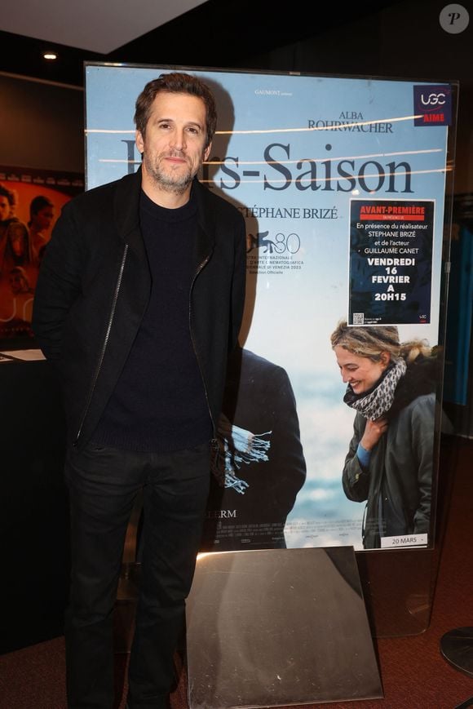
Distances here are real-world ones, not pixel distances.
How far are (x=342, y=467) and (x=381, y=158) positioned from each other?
104 centimetres

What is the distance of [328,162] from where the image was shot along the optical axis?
85.7 inches

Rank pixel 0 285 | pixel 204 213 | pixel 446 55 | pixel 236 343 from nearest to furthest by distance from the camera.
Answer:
pixel 204 213 < pixel 236 343 < pixel 446 55 < pixel 0 285

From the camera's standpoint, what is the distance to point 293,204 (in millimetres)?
2170

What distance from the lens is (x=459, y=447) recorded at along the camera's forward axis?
5.25 metres

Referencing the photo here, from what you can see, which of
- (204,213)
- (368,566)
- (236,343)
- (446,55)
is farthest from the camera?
(446,55)

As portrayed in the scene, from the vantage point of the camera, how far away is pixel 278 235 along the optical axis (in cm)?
217

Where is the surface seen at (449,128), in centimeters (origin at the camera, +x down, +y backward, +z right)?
(-74, -223, 70)

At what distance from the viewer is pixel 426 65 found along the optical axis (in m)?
4.14

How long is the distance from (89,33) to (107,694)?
4785 millimetres

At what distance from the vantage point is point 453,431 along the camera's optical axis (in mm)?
5551

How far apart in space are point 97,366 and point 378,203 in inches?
43.7

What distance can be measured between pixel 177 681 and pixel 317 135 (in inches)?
71.5

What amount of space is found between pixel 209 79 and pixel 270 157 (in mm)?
296

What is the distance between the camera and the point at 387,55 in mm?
4270

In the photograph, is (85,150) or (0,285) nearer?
(85,150)

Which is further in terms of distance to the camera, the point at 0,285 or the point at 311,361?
the point at 0,285

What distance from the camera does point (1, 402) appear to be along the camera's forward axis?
7.21ft

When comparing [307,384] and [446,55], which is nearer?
[307,384]

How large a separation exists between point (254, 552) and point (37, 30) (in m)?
4.47

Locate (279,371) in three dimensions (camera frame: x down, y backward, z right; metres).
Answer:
(0.06, -2.25, 0.14)

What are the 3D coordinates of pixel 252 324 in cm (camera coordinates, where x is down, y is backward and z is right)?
(-10, -221, 5)

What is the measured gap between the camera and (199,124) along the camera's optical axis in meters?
1.71
